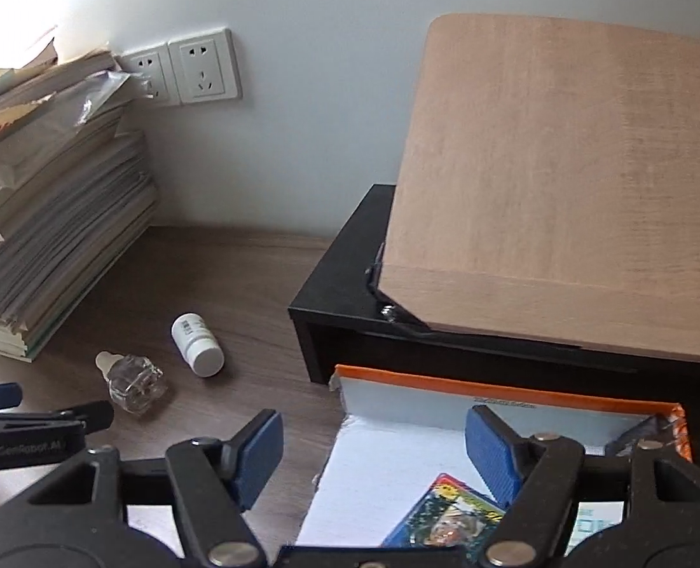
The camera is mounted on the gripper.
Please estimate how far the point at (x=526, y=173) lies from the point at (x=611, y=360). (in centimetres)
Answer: about 13.0 centimeters
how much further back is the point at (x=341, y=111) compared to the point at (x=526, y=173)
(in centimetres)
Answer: about 15.9 centimeters
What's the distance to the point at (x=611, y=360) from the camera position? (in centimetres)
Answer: about 24.4 centimeters
